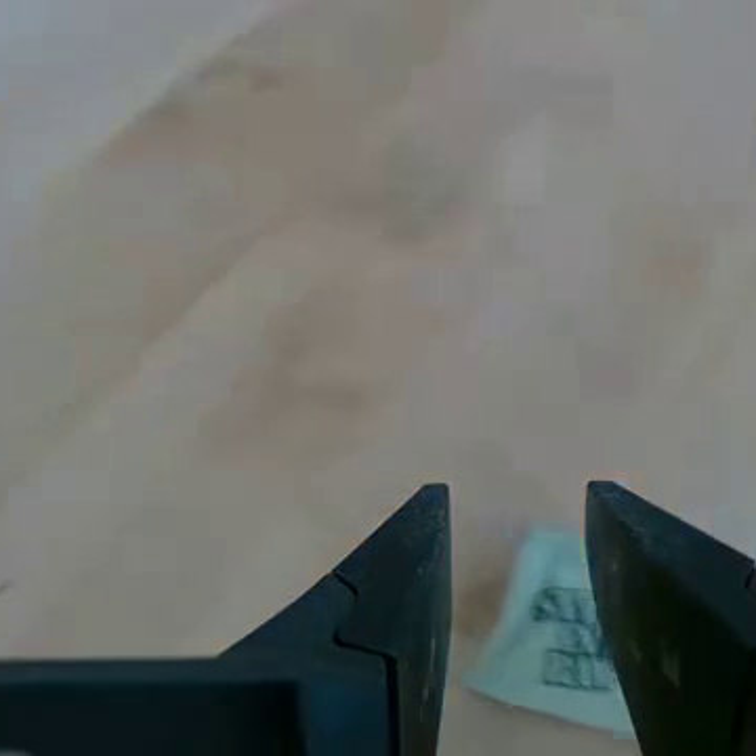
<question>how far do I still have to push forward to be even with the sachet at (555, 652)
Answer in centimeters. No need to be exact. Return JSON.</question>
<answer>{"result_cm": 1}</answer>
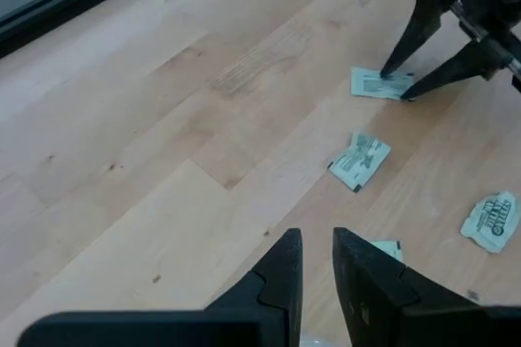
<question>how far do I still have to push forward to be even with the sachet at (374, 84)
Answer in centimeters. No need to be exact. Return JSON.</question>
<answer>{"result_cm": 23}</answer>
